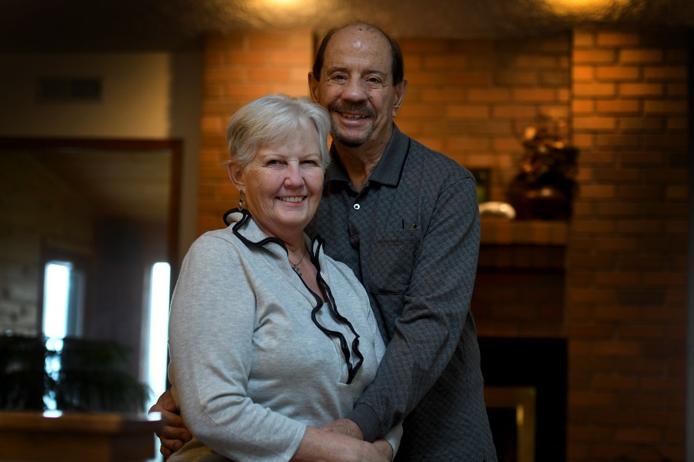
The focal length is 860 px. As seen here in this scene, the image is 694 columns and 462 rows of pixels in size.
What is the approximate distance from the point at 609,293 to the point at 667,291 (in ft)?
1.01

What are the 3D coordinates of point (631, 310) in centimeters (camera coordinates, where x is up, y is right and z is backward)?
(-42, 151, -459)

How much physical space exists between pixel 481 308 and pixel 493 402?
53cm

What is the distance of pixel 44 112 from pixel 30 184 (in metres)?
1.76

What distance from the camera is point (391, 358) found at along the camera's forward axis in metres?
1.70

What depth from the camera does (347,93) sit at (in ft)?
6.41

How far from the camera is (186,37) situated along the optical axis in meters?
4.93

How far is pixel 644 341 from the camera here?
4.57m

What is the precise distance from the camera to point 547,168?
448 centimetres

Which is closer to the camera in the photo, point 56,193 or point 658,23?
point 658,23

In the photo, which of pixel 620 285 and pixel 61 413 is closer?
pixel 61 413

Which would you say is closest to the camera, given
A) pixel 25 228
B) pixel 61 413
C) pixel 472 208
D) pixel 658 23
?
pixel 61 413

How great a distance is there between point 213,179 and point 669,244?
2.49 m

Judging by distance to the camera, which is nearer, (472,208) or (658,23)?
(472,208)

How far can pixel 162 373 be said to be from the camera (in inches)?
299

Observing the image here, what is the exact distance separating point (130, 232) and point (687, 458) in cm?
501

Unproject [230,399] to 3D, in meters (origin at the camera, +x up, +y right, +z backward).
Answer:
(-0.28, -0.19, -1.43)

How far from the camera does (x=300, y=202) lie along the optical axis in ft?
5.55

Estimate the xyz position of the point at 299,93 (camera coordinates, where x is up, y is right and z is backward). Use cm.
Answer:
(76, -26, -474)

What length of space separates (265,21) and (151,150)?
1.12 m

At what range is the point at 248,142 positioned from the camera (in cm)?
167

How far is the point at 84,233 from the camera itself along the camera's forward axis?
7613 mm

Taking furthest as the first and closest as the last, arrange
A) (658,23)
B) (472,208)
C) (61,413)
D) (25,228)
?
(25,228) > (658,23) > (472,208) > (61,413)
